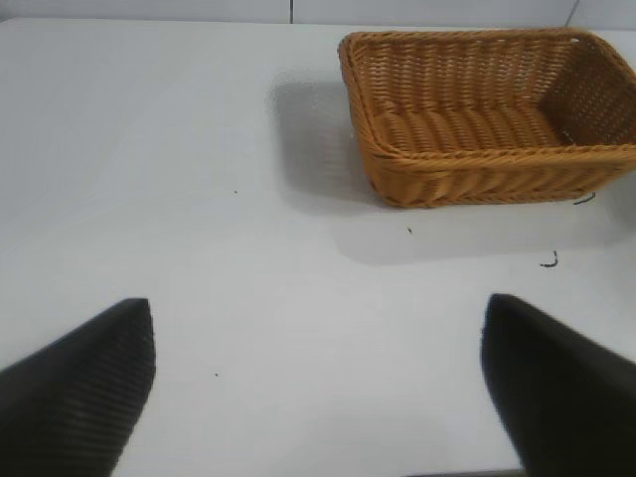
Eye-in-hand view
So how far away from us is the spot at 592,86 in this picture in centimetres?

51.1

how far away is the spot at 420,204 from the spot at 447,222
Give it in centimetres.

3.0

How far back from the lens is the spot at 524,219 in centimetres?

47.8

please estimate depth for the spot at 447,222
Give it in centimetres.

47.0

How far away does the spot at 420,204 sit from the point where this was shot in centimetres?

46.9

